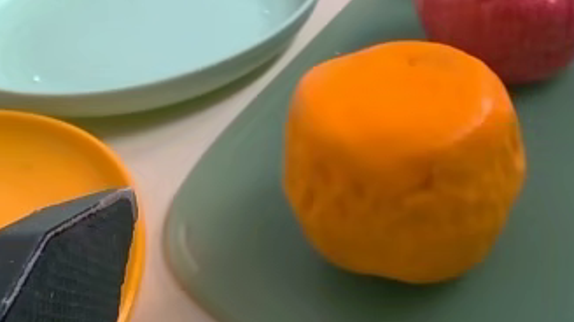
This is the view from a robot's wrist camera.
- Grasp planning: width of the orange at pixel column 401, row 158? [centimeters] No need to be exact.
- Approx. 7 centimeters.
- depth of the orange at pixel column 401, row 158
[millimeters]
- Approx. 173 millimeters.
